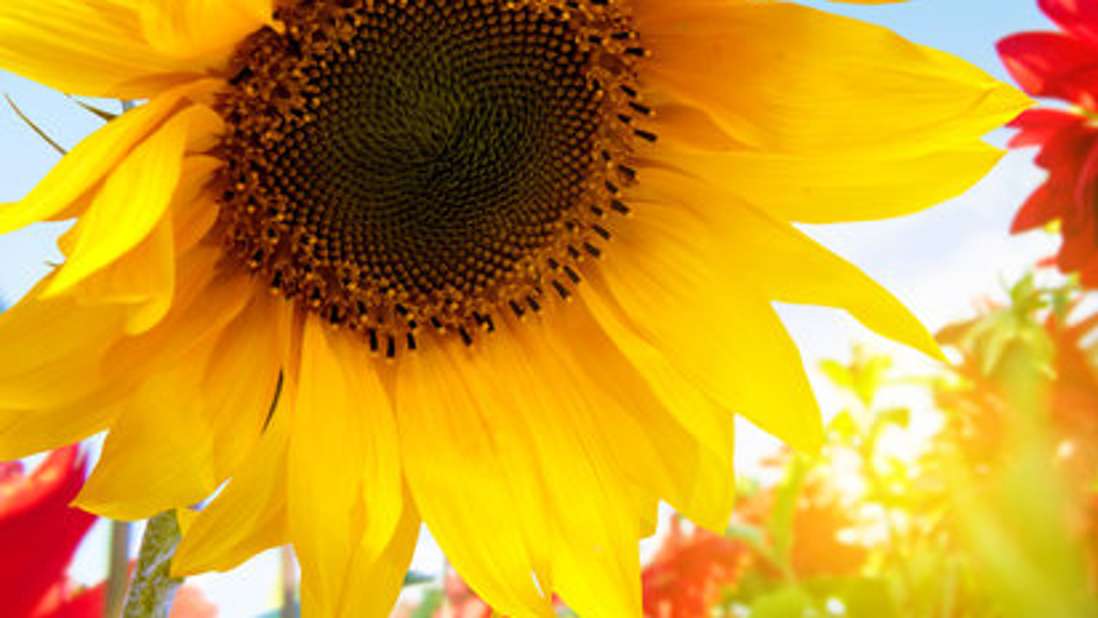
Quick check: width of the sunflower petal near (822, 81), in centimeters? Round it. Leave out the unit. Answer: 3
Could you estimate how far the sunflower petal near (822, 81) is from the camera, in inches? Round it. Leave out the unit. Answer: 17
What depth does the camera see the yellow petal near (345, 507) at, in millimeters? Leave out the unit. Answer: 402
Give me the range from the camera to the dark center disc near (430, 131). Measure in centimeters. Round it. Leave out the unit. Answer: 45
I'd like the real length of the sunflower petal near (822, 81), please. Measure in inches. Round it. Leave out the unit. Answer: 3
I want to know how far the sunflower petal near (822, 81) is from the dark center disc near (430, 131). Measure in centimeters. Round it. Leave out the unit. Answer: 9
